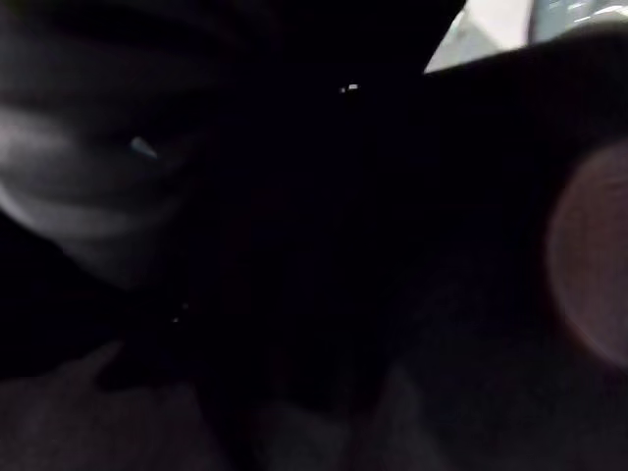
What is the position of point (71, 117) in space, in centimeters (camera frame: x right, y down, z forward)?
(-4.9, -2.8, 6.3)

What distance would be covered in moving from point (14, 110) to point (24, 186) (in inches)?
0.70

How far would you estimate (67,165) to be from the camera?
7.2cm

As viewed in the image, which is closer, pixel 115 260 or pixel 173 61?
pixel 173 61

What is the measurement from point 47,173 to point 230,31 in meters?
0.053

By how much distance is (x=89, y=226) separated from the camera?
0.269 ft

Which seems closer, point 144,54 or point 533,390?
point 144,54

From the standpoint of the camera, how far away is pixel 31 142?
6.6cm

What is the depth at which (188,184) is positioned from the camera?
8.6 centimetres

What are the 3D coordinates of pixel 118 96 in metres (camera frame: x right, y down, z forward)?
(-0.039, -0.032, 0.063)

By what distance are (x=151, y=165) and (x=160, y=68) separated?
2.3 centimetres

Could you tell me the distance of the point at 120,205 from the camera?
0.268 feet

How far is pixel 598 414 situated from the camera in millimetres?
78

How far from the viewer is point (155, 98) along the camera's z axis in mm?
67

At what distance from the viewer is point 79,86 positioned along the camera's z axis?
0.193 ft

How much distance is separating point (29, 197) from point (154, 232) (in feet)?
0.094

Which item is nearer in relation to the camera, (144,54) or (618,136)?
(144,54)

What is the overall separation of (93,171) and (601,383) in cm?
14.2

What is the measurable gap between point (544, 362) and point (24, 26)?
0.153 m

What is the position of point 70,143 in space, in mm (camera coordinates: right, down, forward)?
(-52, -24, 68)

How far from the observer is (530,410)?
0.285 feet
